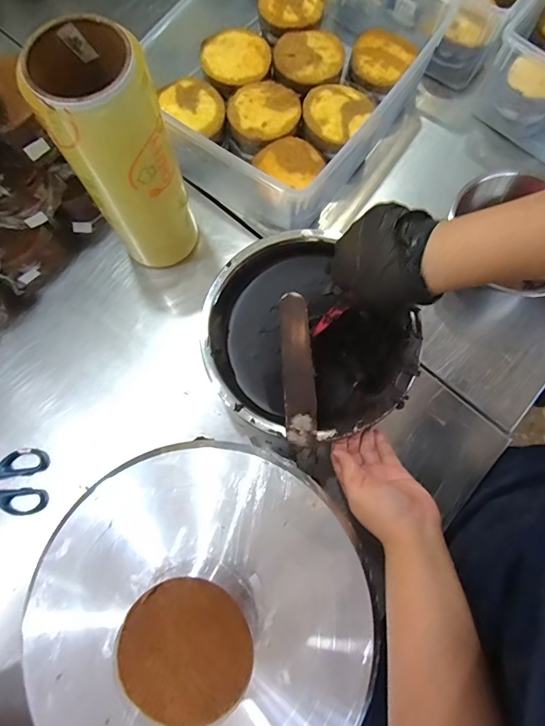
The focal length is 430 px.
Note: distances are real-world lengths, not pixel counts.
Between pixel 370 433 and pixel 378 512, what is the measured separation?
108 mm

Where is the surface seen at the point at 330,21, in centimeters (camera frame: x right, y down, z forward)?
(8.9, -52.0, 64.6)

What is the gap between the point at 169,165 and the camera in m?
0.427

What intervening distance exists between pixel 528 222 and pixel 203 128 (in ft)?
1.377

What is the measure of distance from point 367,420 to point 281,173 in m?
0.318

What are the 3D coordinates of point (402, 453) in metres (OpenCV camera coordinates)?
(0.158, 0.111, 0.519)

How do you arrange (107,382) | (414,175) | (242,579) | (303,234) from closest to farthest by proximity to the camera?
(242,579) < (303,234) < (107,382) < (414,175)

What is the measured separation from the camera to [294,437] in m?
0.427

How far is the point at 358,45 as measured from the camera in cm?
58.5

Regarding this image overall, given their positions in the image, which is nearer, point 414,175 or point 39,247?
point 39,247

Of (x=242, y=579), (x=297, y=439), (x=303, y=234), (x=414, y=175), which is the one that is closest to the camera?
(x=242, y=579)

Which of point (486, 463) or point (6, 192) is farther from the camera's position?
point (486, 463)

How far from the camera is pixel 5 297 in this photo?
547mm

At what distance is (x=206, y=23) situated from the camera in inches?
24.25

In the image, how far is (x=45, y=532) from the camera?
0.497 meters

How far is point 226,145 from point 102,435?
0.422 meters

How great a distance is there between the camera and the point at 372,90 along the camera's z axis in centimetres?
58.6

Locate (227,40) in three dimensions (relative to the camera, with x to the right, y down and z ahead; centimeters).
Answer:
(-6.1, -43.6, 57.3)

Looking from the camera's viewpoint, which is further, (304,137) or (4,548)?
(304,137)

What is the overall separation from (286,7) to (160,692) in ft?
2.552

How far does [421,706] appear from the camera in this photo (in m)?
0.279

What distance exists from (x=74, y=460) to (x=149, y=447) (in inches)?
3.65

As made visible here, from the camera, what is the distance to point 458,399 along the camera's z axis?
0.529 metres
